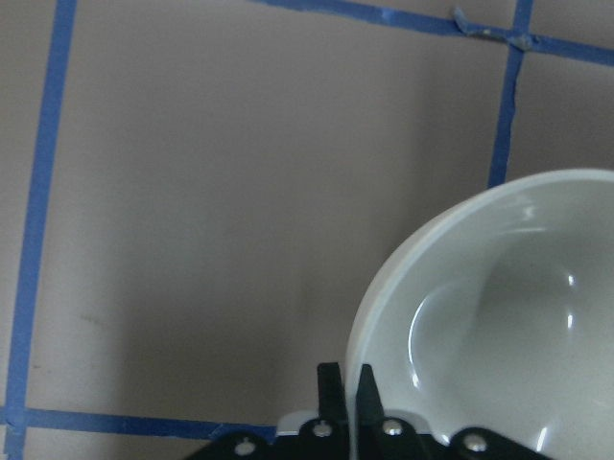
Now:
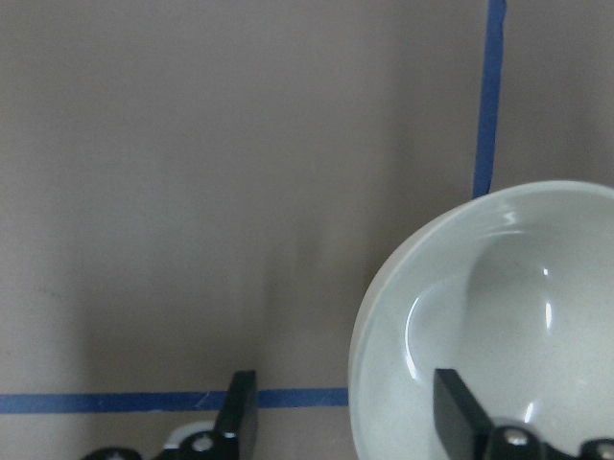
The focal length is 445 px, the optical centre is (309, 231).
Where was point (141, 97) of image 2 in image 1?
[194, 161]
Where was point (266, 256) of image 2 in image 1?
[285, 305]
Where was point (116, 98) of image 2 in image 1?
[173, 160]
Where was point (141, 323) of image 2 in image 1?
[169, 355]
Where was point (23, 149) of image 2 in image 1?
[88, 195]
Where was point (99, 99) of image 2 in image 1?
[158, 159]
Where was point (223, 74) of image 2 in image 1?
[265, 147]
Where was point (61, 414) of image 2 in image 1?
[88, 432]
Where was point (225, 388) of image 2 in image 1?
[237, 422]
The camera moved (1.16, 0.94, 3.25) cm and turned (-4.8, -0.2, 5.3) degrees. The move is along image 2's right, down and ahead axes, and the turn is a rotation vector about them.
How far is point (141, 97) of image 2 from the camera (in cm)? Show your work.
Same point in image 1: (194, 161)
Lens distortion: small
Corrected for the turn = (194, 161) rotated by (4.8, 0.2, -5.3) degrees = (186, 133)
Shift in x = 186 − 141 = 45 px
Pixels from centre = 186 − 309 = -123 px
Depth = (focal length × move right − pixels from centre × move ahead) ÷ shift = (445 × 1.16 − (-123) × 3.25) ÷ 45 = (516.2 − (-399.75)) ÷ 45 = 915.95 ÷ 45 = 20.4 cm
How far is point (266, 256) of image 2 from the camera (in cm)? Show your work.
Same point in image 1: (285, 305)
Lens distortion: small
Corrected for the turn = (285, 305) rotated by (4.8, 0.2, -5.3) degrees = (292, 269)
Shift in x = 292 − 266 = 26 px
Pixels from centre = 292 − 309 = -17 px
Depth = (focal length × move right − pixels from centre × move ahead) ÷ shift = (445 × 1.16 − (-17) × 3.25) ÷ 26 = (516.2 − (-55.25)) ÷ 26 = 571.45 ÷ 26 = 22.0 cm
